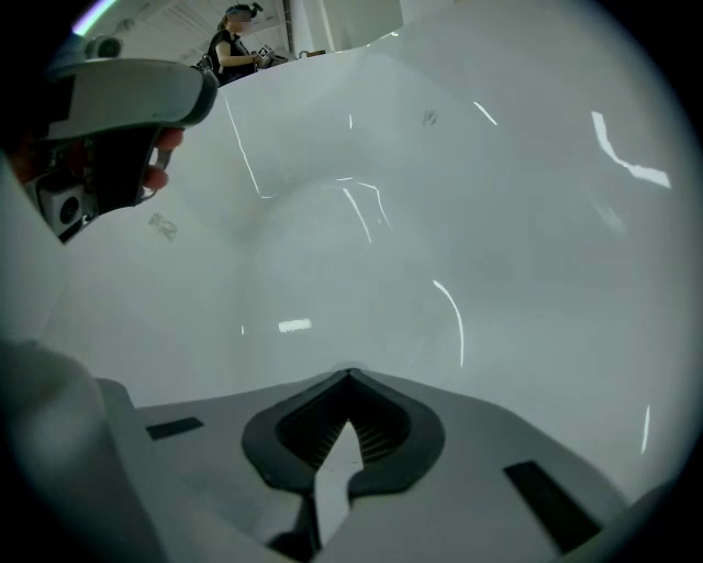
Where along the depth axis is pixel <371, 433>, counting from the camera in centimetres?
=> 8 cm
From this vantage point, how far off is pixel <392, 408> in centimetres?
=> 7 cm
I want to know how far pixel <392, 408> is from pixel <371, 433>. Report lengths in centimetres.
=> 4 cm
